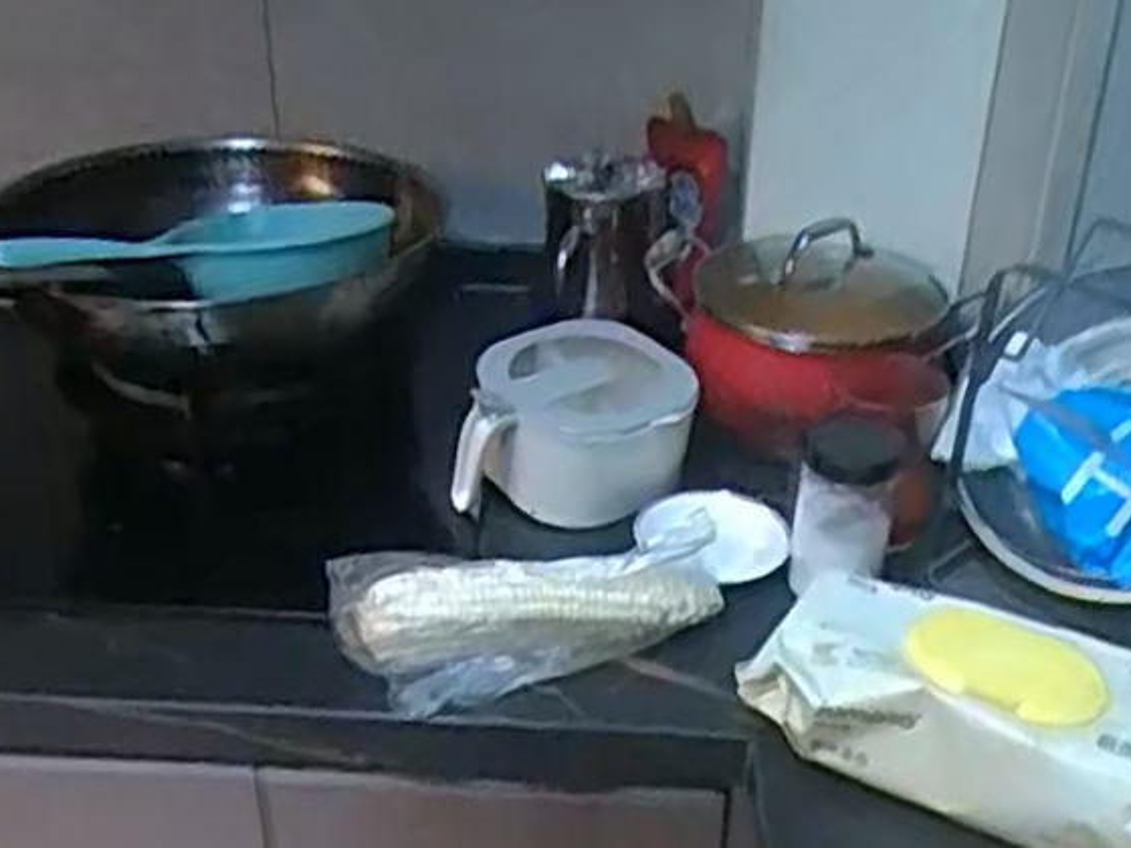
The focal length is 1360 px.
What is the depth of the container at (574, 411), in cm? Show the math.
Edges: (462, 424), (693, 424)
True size ≈ 16.0 cm
Size in the image = 693 - 462 = 231 px
Depth = focal length × true size / size in the image = 1360 × 16.0 / 231 = 94.2 cm
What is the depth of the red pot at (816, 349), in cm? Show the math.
Edges: (683, 315), (947, 315)
True size ≈ 18.9 cm
Size in the image = 947 - 683 = 264 px
Depth = focal length × true size / size in the image = 1360 × 18.9 / 264 = 97.4 cm
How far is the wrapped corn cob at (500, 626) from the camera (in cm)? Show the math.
Edges: (335, 639), (720, 591)
True size ≈ 22.3 cm
Size in the image = √((720 - 335)² + (639 - 591)²) = 388 px
Depth = focal length × true size / size in the image = 1360 × 22.3 / 388 = 78.2 cm
